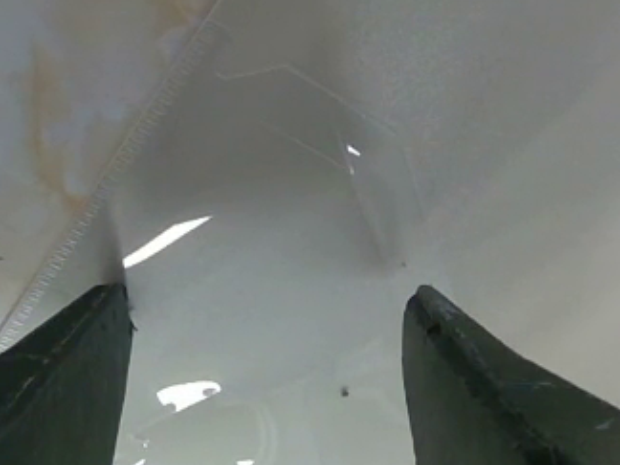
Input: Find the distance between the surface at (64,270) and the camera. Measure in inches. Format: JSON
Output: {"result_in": 5.7}
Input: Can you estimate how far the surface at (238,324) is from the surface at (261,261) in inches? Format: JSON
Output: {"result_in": 0.6}
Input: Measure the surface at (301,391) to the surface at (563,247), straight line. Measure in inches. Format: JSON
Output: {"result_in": 2.4}
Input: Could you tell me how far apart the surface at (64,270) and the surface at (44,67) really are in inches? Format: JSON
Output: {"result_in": 1.5}
